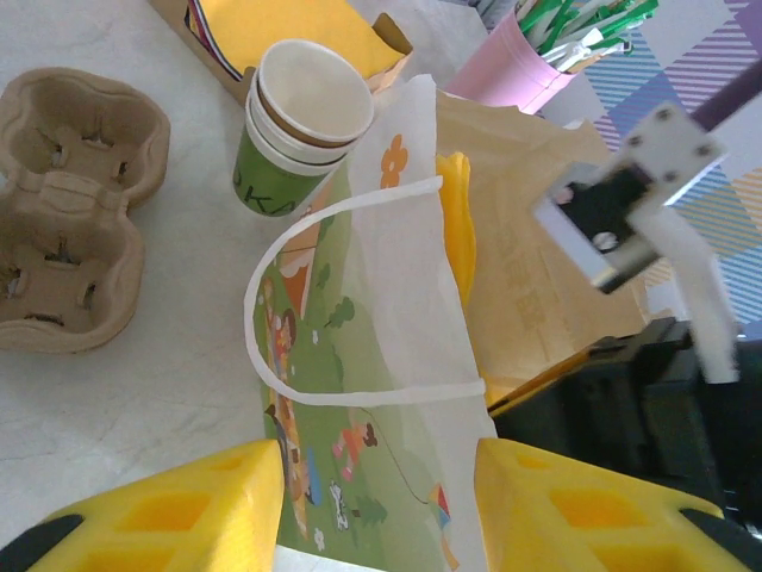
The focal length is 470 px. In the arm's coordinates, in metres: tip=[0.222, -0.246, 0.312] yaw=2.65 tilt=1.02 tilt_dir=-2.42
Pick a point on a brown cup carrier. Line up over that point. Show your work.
Brown cup carrier: pixel (66, 227)
Where the gripper would land: (168, 508)
Gap right in the image ≈ -0.102 m
Gap up in the image ≈ 0.170 m
Image right, in the arm's axes = (cos(yaw), sin(yaw)) = (cos(2.65), sin(2.65)) = (-0.882, 0.472)
Image up, in the arm's axes = (-sin(yaw), cos(yaw)) = (-0.472, -0.882)
Move = gap right * image right + gap up * image up = -0.102 * (-0.882, 0.472) + 0.170 * (-0.472, -0.882) = (0.010, -0.198) m
Target = tip + move = (0.222, -0.246) + (0.010, -0.198) = (0.232, -0.444) m
Distance to move = sqrt(0.010^2 + (-0.198)^2) = 0.198 m
Lined up already (within 0.02 m)? 0.198 >= 0.02, so no
